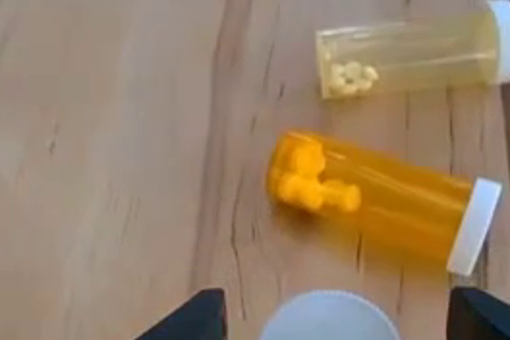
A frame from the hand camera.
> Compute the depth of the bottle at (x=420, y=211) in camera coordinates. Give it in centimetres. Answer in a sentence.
It's 17.1 centimetres away.
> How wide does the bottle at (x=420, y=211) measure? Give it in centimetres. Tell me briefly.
2.3 centimetres
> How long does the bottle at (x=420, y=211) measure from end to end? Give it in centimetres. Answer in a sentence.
I'd guess 6.3 centimetres.
